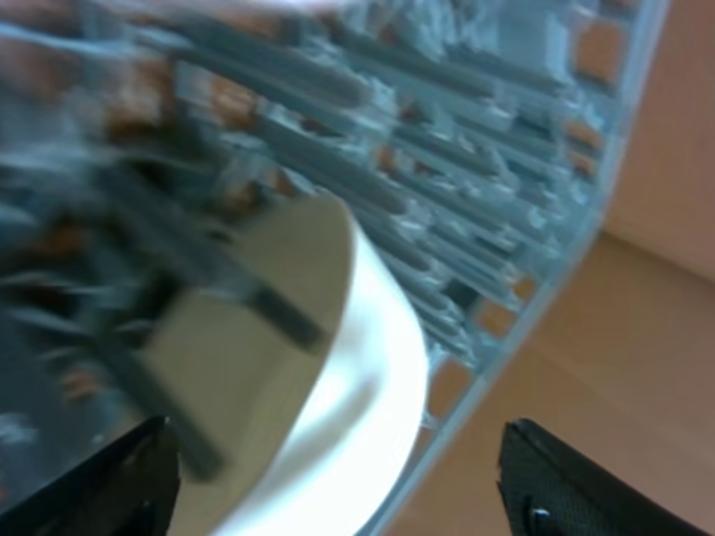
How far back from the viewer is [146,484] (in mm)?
78

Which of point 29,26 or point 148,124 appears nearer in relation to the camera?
point 29,26

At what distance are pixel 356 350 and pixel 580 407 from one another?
1.818ft

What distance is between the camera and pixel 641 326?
23.30 inches

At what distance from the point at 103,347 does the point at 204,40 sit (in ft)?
0.388

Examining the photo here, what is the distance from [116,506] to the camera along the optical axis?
0.225ft

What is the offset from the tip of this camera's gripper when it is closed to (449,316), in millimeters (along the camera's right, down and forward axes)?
(79, 5, 307)

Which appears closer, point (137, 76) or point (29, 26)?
point (29, 26)

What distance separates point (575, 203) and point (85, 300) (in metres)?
0.349

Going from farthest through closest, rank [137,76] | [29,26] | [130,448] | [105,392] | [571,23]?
[571,23] → [105,392] → [137,76] → [29,26] → [130,448]

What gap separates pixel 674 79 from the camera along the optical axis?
0.366 meters

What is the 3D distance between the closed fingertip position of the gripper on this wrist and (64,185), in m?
0.116

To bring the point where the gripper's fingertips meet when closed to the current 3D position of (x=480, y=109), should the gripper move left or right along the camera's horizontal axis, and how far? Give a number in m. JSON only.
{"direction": "right", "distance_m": 0.048}

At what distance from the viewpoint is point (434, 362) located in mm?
401

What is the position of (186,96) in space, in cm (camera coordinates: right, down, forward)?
(-6.0, -6.0, 16.5)

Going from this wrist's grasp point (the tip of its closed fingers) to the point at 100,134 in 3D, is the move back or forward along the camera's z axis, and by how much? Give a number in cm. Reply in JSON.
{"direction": "forward", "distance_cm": 5.2}

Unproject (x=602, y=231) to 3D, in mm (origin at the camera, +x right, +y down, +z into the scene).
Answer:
(319, -48, 640)

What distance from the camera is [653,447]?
1.808 feet

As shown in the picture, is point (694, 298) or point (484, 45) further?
point (694, 298)

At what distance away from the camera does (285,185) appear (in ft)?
0.742

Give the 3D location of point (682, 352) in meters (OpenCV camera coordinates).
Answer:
(0.377, 0.098, 0.571)

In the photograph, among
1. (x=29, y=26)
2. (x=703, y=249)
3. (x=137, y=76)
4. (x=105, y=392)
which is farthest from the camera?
(x=703, y=249)

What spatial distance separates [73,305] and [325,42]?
142 millimetres

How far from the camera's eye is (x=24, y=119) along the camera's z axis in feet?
0.424

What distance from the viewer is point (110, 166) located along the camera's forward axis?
0.153 m

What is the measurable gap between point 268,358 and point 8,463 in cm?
12.3
